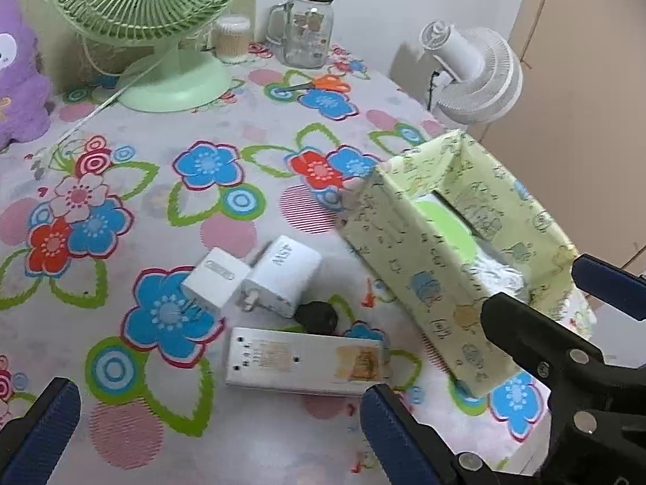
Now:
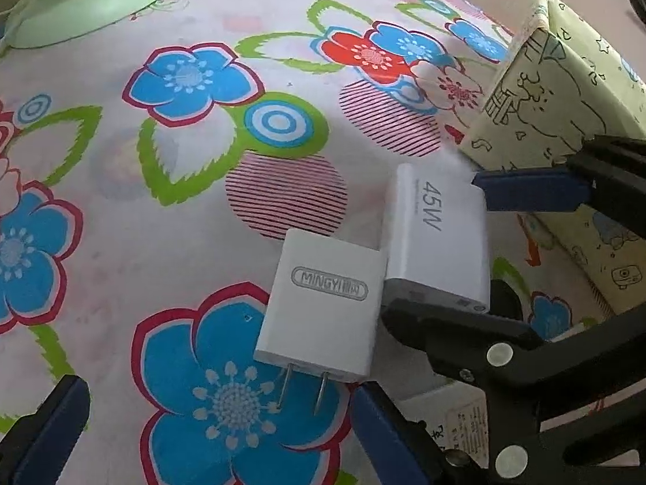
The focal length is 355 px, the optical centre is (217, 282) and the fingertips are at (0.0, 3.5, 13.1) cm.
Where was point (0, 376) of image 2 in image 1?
[70, 276]
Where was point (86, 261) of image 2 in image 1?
[129, 238]
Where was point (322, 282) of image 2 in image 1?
[217, 268]
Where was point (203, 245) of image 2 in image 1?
[181, 247]
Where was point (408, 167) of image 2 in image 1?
[284, 237]
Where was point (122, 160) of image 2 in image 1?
[160, 199]
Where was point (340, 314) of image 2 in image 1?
[219, 283]
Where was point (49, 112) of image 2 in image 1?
[131, 159]
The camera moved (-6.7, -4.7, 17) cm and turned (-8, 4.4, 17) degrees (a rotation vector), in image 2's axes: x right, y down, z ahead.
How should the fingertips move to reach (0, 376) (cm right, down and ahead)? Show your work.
In image 1: (70, 276)
Lens distortion: too large to triangulate
Depth by eye ≈ 13.6 cm
Right of the camera ≈ -9.9 cm
Down from the camera ≈ 4.3 cm
From the fingertips = (right, down, depth) - fingertips = (-9.9, 4.3, 13.6) - (0.0, 3.5, 13.1) = (-9.9, 0.8, 0.5) cm
If I closed now, would that point be between the fingertips? no
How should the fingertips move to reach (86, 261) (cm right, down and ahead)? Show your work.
In image 1: (129, 238)
Lens distortion: small
Without the rotation = (129, 238) rotated by (8, -4.4, -17) degrees = (80, 219)
Disparity in y = 219 - 261 = -42 px
Pixels from centre = 219 - 282 = -63 px
Depth = (focal length × move down - pixels from centre × move ahead) / disparity = (355 × (-4.7) - (-63) × 17) / (-42) = (-1668.5 - (-1071)) / (-42) = -597.5 / (-42) = 14.2 cm
Right of the camera ≈ -5.6 cm
Down from the camera ≈ -0.9 cm
From the fingertips = (right, down, depth) - fingertips = (-5.6, -0.9, 14.2) - (0.0, 3.5, 13.1) = (-5.6, -4.4, 1.1) cm
If I closed now, would that point be between the fingertips? no
